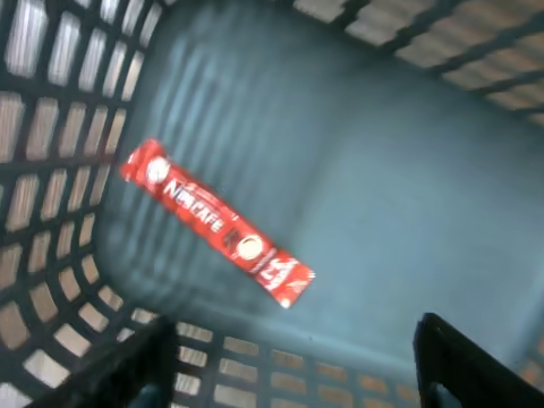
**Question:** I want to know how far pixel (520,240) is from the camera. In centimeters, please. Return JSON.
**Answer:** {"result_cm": 28.5}

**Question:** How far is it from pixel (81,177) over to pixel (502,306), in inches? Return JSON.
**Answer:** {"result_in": 13.0}

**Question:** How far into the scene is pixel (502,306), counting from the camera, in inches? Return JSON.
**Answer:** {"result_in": 11.6}

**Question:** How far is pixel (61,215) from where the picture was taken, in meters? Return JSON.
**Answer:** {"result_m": 0.212}

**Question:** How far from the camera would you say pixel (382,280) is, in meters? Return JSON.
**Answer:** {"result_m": 0.285}

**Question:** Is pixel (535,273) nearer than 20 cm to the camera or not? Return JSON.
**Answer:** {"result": false}

